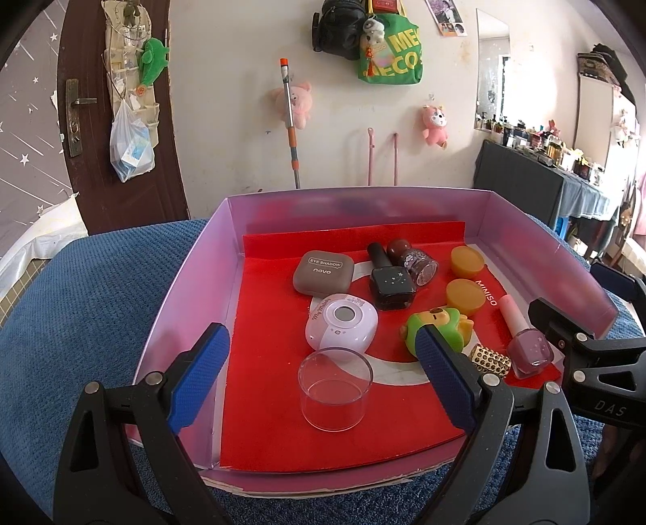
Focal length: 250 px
Question: How far is the gold studded tube near 489,360 from where the picture was taken? Tell me briefly.
Answer: Around 12.8 centimeters.

Question: Next, the distance between the glitter bottle near 416,263 and the pink box near 194,283. Tell me briefly.
Answer: roughly 17.8 centimeters

Question: camera to the black polish bottle near 390,283 distance pls
Tell me briefly.
Answer: Close to 19.6 centimeters.

Question: How far is the pink box near 194,283 from where the picture was taken? Tell me briefly.
Answer: It's about 15.0 centimeters away.

Question: Could you estimate how far the surface at 520,292 is from the camera? Tell me briefly.
Answer: 20.2 centimeters, roughly.

Question: Compare the surface at 173,228 with the brown eye-shadow compact near 323,271: which one is closer to the camera? Tell me briefly.
Answer: That would be the brown eye-shadow compact near 323,271.

